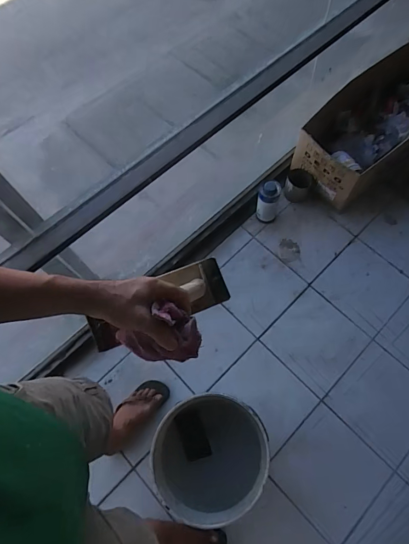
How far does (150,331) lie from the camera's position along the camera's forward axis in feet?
1.588

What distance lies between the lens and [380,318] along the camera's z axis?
1359 mm

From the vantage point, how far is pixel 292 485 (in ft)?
3.889

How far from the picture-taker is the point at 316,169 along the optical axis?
4.647 ft

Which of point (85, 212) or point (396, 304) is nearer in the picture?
point (85, 212)

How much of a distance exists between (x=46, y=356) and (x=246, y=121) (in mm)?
1498

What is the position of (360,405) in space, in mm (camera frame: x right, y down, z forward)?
(537, 459, 1240)

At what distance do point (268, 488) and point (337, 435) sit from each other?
0.286m

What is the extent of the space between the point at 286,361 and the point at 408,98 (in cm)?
132.5

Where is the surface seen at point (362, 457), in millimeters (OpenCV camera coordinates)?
(520, 610, 1186)

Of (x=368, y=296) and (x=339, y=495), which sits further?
(x=368, y=296)

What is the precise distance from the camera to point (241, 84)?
977mm

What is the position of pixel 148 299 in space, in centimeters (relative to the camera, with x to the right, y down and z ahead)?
(-7.5, 3.7, 49.5)

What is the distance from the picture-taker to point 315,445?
121.7 cm

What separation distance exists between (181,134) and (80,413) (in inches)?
28.21

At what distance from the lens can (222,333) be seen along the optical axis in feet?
4.533

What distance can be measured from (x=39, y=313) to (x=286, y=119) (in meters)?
1.687

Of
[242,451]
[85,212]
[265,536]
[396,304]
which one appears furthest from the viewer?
[396,304]

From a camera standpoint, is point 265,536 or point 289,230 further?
point 289,230

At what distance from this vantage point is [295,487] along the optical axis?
118.5 centimetres

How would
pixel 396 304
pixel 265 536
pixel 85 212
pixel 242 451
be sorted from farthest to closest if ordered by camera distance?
pixel 396 304
pixel 265 536
pixel 242 451
pixel 85 212

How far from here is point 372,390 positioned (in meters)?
1.253

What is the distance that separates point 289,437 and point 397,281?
0.735 metres
